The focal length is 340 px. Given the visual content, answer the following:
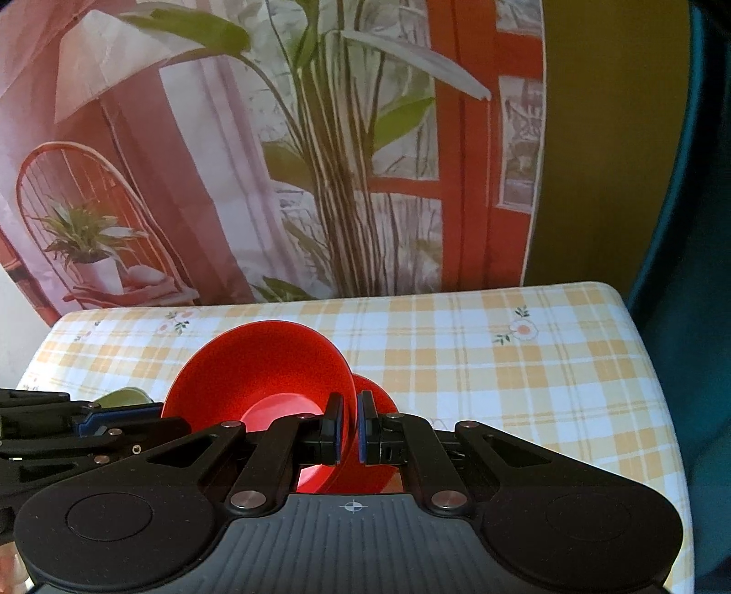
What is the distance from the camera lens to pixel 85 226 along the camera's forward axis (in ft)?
1.445

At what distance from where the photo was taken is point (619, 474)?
192 millimetres

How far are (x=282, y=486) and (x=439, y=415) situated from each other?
236 millimetres

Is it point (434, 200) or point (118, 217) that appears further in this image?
point (118, 217)

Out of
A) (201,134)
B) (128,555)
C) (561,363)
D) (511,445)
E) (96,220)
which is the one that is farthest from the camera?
(96,220)

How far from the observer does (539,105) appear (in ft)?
0.781

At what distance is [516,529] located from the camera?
4.4 cm

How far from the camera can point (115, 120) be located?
0.989 feet

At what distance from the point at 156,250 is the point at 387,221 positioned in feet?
1.202

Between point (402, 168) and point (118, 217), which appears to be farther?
point (118, 217)

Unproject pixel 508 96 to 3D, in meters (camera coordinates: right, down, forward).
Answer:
(0.148, -0.207, 0.242)

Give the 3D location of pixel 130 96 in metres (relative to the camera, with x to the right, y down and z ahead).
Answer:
(-0.260, -0.266, 0.278)

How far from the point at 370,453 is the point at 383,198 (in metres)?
0.308

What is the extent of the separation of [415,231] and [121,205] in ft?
1.382

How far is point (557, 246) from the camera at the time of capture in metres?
0.353

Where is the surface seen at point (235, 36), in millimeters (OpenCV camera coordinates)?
(-111, -275, 232)

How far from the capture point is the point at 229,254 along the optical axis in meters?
0.462

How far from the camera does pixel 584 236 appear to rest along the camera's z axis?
340 millimetres

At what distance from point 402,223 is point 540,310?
0.599 feet

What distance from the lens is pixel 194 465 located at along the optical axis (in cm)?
6.4

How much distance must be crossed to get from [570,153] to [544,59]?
106mm

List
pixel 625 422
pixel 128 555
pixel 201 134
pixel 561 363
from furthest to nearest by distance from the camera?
pixel 201 134
pixel 561 363
pixel 625 422
pixel 128 555

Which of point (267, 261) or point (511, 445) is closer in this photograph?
point (511, 445)
